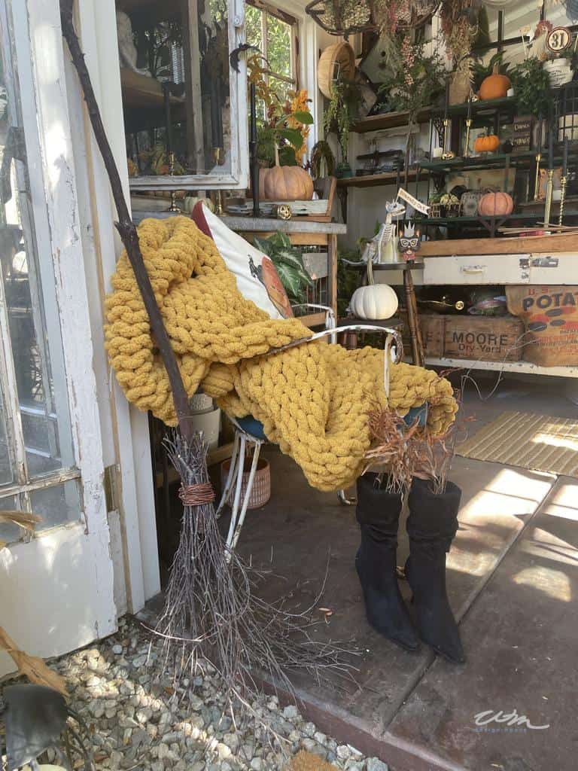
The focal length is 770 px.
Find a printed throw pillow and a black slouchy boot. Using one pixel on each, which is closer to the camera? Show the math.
Printed throw pillow: at (245, 264), depth ~ 201.6 cm
Black slouchy boot: at (431, 565), depth ~ 169.5 cm
Comparison: 169.5 < 201.6
Answer: black slouchy boot
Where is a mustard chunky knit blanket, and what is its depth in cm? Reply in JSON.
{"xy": [238, 367], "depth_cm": 177.2}
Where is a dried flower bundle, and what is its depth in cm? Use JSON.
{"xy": [412, 449], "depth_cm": 165.7}
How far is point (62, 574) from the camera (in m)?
1.720
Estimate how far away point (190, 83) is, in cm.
226.6
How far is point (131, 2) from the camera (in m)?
2.198
